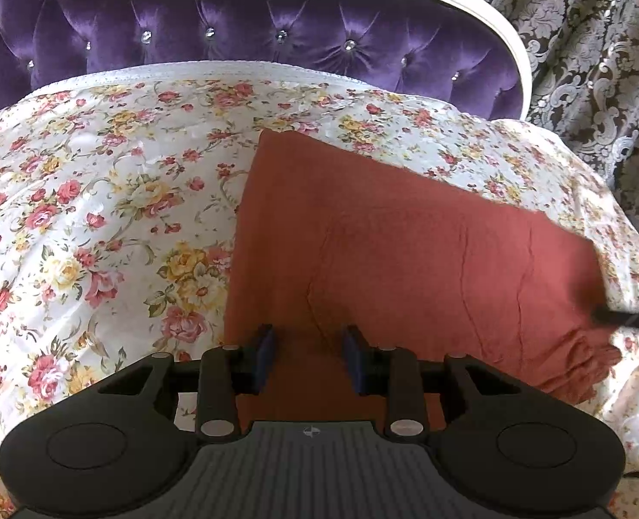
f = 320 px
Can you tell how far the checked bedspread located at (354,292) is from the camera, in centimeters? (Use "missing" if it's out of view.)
missing
Which is farther out, point (89,135) or point (374,378)?
point (89,135)
Given point (293,89) and point (89,259), return the one closer to the camera.
point (89,259)
Say the depth of the purple tufted headboard located at (228,29). Give it in centimeters. (Use "missing" if it's out of view.)
35.6 cm
